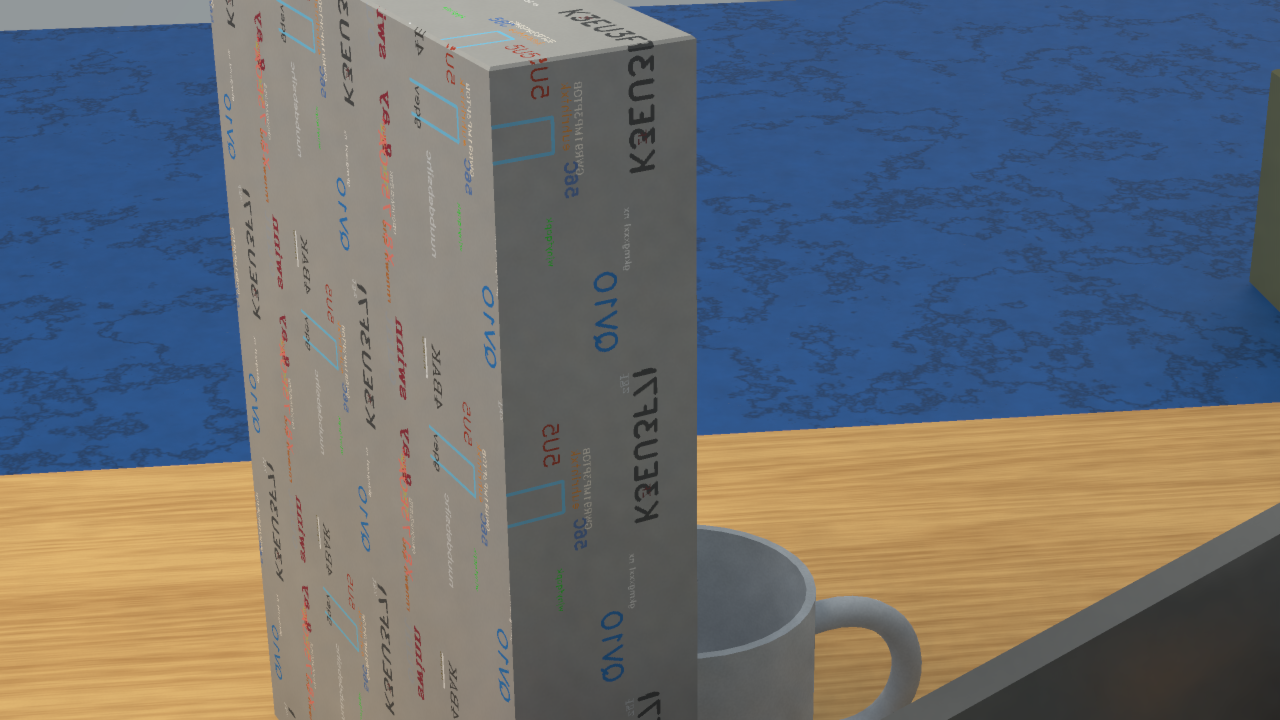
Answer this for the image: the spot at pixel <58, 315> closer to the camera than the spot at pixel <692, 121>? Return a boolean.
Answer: false
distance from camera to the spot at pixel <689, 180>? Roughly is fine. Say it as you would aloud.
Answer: fifty-three centimetres
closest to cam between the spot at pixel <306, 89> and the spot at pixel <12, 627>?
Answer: the spot at pixel <306, 89>
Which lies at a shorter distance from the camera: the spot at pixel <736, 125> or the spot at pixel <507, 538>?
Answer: the spot at pixel <507, 538>
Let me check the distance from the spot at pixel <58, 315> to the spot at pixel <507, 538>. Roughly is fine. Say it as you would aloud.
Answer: two hundred eighty-two centimetres
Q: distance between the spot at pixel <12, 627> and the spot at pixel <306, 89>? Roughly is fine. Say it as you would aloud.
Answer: thirty-two centimetres
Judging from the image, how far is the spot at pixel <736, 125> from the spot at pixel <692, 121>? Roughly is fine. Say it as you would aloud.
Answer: three hundred fifty-seven centimetres
